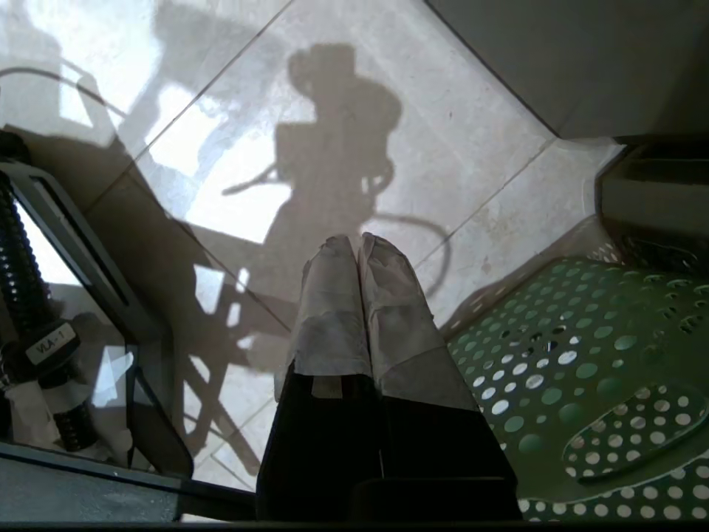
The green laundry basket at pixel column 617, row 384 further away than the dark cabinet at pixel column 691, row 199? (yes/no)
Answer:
no
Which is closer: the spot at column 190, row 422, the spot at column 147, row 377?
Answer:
the spot at column 147, row 377
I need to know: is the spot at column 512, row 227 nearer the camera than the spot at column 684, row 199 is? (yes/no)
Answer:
no
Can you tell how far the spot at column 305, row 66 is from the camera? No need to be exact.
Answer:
0.54 m
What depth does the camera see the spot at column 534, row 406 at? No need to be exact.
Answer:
0.42 m
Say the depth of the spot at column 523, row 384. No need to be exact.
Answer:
0.45 m
